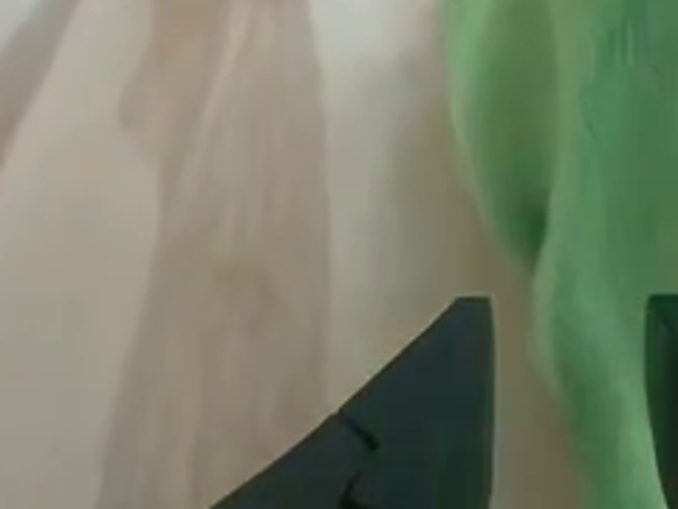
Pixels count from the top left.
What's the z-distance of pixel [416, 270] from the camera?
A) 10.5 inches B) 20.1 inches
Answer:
A) 10.5 inches
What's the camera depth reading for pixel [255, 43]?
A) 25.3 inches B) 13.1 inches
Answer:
B) 13.1 inches
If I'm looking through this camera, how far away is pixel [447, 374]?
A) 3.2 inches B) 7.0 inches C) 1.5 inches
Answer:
A) 3.2 inches
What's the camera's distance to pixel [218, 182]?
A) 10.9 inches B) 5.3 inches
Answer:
A) 10.9 inches
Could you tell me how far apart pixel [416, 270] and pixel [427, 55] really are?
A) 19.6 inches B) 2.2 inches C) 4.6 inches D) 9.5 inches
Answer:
C) 4.6 inches
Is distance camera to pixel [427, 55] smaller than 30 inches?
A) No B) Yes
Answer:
B) Yes
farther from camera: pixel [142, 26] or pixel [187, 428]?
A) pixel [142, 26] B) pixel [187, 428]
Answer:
A) pixel [142, 26]
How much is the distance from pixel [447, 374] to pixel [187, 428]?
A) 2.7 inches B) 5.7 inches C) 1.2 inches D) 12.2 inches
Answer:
B) 5.7 inches
